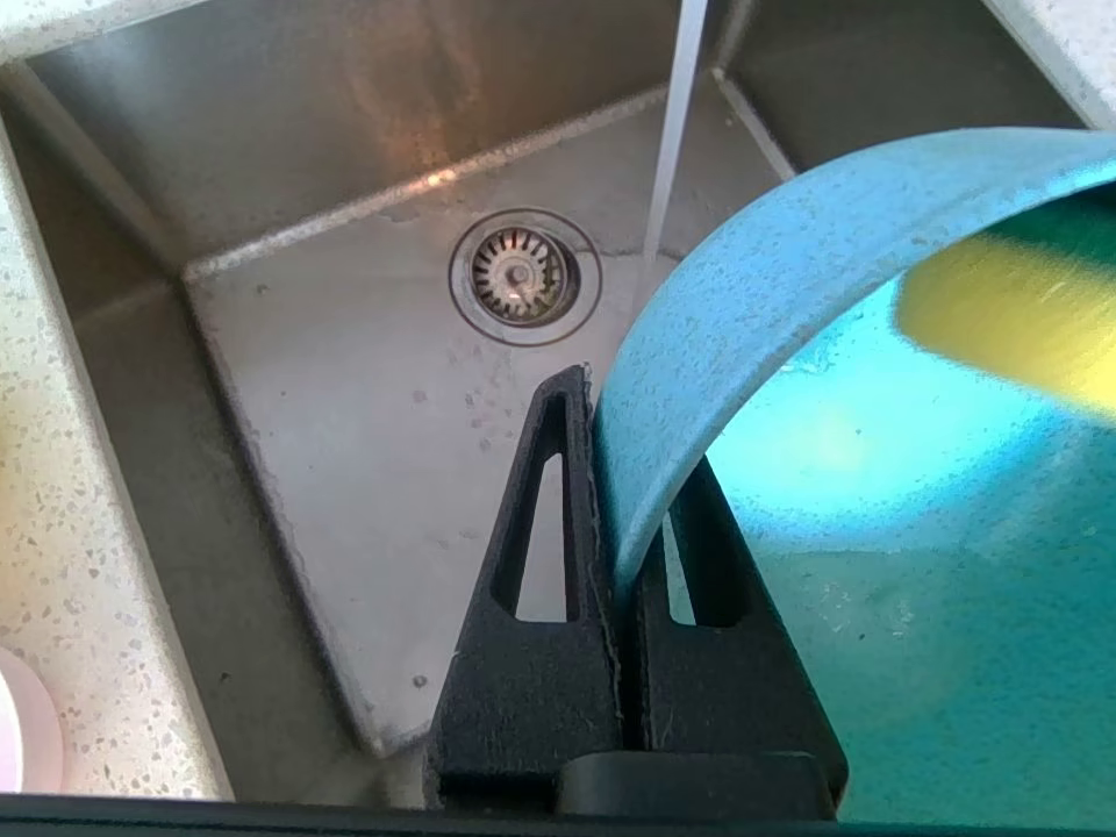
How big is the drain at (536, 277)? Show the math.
True size ≈ 12.0 cm
Opposite edges: (450, 277), (600, 277)
Apparent size = 600 - 450 = 150 px
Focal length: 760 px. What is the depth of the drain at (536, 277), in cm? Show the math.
Distance = focal length · true size / apparent size = 760 · 12.0 / 150 = 60.8 cm
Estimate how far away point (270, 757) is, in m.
0.325
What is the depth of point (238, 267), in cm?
58.3
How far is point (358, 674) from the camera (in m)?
0.489
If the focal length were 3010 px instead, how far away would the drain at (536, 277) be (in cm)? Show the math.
Distance = focal length · true size / apparent size = 3010 · 12.0 / 150 = 240.8 cm
